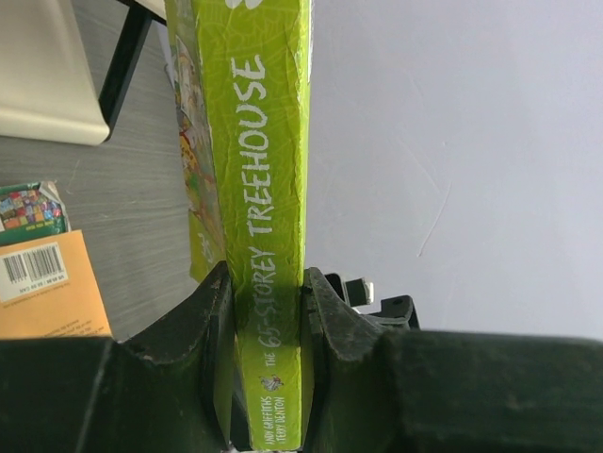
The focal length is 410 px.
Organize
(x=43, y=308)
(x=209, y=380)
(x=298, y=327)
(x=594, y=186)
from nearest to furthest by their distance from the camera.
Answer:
1. (x=209, y=380)
2. (x=298, y=327)
3. (x=43, y=308)
4. (x=594, y=186)

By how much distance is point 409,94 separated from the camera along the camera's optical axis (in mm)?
592

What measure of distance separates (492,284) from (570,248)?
0.349ft

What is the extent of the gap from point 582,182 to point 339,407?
615 mm

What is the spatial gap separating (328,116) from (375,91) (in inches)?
3.01

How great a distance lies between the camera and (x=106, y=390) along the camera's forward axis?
0.125 ft

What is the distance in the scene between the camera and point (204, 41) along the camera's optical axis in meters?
0.08

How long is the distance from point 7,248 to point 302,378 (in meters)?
0.26

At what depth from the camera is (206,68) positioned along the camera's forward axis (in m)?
0.09

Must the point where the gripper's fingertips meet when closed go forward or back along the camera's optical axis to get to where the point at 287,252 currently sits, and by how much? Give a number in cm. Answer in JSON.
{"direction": "back", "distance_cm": 3.4}

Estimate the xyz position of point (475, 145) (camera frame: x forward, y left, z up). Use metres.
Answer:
(0.579, -0.239, 0.111)

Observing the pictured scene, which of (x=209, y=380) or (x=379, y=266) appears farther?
(x=379, y=266)

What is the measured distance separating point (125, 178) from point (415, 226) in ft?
1.34

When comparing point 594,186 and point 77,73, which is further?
point 594,186

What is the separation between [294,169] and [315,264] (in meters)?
0.56

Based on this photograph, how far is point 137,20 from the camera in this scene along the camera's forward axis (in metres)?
0.42

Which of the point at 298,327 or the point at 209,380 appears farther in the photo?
the point at 298,327

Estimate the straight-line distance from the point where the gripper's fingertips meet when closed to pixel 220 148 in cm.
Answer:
6.4

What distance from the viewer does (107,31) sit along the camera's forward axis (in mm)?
522

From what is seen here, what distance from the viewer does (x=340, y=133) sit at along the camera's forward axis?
24.43 inches

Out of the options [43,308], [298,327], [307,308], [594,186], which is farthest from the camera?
[594,186]

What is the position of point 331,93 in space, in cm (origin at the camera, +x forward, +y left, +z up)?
(61.7, -4.3, 19.9)

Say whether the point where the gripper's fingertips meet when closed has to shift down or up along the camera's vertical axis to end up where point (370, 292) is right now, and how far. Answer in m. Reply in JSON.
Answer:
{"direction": "down", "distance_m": 0.037}

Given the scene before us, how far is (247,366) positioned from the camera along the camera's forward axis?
145 millimetres

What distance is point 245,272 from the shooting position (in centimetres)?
11.9

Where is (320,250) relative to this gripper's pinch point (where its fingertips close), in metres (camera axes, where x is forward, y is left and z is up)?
(0.500, -0.043, -0.019)

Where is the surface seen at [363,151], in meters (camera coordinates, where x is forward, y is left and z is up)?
(0.616, -0.091, 0.112)
